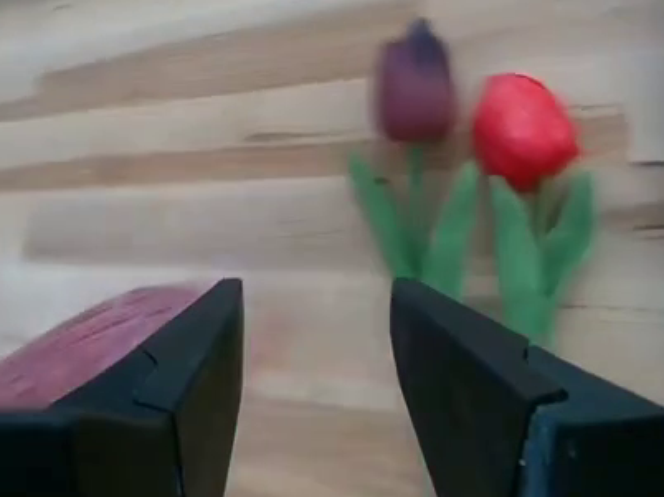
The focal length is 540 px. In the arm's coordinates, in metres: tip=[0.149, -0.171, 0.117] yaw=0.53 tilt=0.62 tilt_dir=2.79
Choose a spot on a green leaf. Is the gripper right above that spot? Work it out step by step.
Green leaf: pixel (441, 274)
Going straight down, the gripper lands at: (427, 282)
Error right in the picture ≈ 0.007 m
Error up in the picture ≈ 0.003 m
Picture right, in the arm's axes = (cos(yaw), sin(yaw)) = (cos(0.53), sin(0.53)) = (0.863, 0.506)
Picture up, in the arm's axes = (-sin(yaw), cos(yaw)) = (-0.506, 0.863)
Move = error right × picture right + error up × picture up = 0.007 × (0.863, 0.506) + 0.003 × (-0.506, 0.863) = (0.005, 0.006) m
Goal = tip + move = (0.149, -0.171) + (0.005, 0.006) = (0.154, -0.165) m
Length of the move = √(0.005² + 0.006²) = 0.008 m
Lined up (within 0.02 m)? 0.008 < 0.02, so yes
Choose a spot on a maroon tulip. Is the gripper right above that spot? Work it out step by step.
Maroon tulip: pixel (417, 91)
Going straight down, the gripper lands at: (427, 282)
Error right in the picture ≈ 0.002 m
Error up in the picture ≈ 0.075 m
Picture right, in the arm's axes = (cos(yaw), sin(yaw)) = (cos(0.53), sin(0.53)) = (0.863, 0.506)
Picture up, in the arm's axes = (-sin(yaw), cos(yaw)) = (-0.506, 0.863)
Move = error right × picture right + error up × picture up = 0.002 × (0.863, 0.506) + 0.075 × (-0.506, 0.863) = (-0.036, 0.066) m
Goal = tip + move = (0.149, -0.171) + (-0.036, 0.066) = (0.113, -0.105) m
Length of the move = √((-0.036)² + 0.066²) = 0.075 m
Lined up (within 0.02 m)? 0.075 ≥ 0.02, so no
